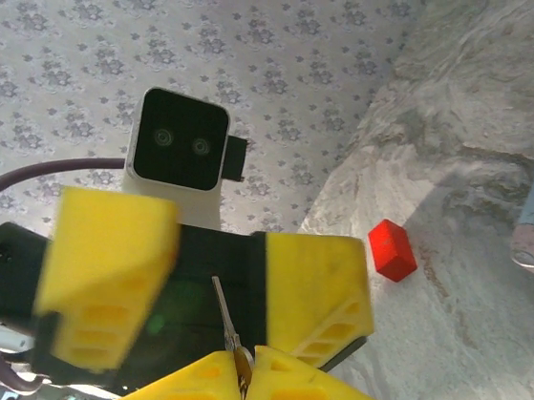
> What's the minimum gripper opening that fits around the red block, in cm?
4.0
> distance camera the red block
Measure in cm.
38.6
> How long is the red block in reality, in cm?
6.5
